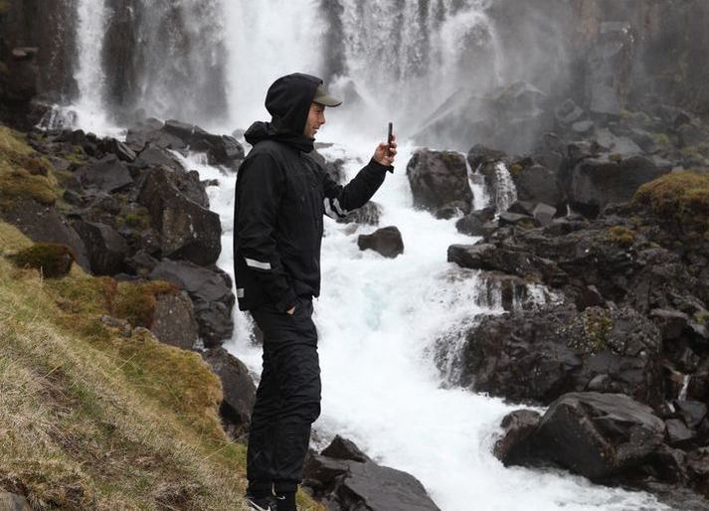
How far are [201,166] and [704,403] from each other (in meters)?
18.9

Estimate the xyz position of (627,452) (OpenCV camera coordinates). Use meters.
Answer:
(4.56, 3.29, 12.05)

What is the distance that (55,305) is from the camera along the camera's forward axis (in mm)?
8688

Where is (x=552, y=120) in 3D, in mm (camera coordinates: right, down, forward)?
(10290, -7006, 37625)

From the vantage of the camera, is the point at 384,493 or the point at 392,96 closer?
the point at 384,493

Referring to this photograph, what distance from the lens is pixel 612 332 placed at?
619 inches

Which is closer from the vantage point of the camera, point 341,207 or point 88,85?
point 341,207

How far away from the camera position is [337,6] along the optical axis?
140 ft

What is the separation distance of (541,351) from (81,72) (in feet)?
82.5

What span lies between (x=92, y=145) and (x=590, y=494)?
19.3 metres

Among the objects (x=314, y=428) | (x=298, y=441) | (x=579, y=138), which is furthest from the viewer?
(x=579, y=138)

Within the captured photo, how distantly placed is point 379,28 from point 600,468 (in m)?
36.0

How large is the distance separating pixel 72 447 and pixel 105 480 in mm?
324

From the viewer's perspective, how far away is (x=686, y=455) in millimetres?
12945

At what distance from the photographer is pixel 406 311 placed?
1889 cm

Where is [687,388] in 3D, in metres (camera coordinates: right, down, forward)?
(7.28, 2.90, 15.82)

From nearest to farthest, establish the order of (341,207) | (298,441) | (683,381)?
(298,441) → (341,207) → (683,381)

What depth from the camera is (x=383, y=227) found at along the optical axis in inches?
963

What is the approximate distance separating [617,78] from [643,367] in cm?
3263

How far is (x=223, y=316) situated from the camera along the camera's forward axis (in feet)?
52.0

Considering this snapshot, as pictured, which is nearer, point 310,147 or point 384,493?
point 310,147

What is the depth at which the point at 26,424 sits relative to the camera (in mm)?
3520

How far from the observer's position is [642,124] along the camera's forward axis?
38594 millimetres
